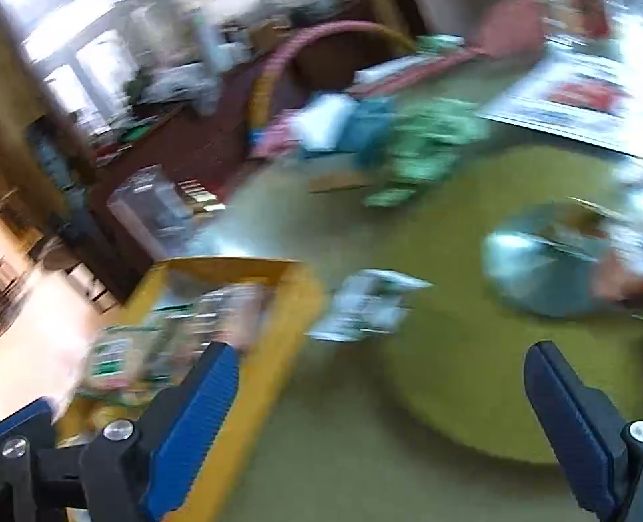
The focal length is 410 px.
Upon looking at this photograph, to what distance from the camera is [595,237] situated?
0.826 feet

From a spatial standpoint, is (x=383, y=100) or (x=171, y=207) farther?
(x=171, y=207)

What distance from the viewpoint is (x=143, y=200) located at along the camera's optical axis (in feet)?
1.78

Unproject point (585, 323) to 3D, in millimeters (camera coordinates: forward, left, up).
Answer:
(231, -174, -45)

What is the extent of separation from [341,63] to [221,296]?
1348mm

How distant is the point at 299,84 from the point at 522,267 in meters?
1.29

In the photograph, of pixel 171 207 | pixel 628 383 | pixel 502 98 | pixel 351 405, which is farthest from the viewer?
pixel 171 207

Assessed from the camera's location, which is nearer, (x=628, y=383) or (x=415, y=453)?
(x=628, y=383)

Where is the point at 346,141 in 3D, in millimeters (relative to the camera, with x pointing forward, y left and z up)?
(442, -26, 132)

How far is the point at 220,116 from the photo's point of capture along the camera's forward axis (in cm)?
129.4

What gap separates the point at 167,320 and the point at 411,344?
0.26 m

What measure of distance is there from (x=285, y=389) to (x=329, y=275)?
11.5 cm

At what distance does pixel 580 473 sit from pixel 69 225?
145.0cm

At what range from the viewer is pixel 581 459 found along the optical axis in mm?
65

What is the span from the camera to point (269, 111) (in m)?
1.32

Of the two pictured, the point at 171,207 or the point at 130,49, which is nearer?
the point at 171,207

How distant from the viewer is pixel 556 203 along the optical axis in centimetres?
30.9

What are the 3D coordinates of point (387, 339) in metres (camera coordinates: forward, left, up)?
(0.308, -0.050, -0.061)

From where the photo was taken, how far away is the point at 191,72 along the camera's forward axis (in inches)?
48.89

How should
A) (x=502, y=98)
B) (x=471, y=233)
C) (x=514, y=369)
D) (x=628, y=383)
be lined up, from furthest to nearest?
(x=502, y=98)
(x=471, y=233)
(x=514, y=369)
(x=628, y=383)

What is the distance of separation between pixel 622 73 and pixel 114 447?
603mm

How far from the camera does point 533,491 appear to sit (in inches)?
7.65

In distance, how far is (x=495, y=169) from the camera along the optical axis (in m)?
0.38
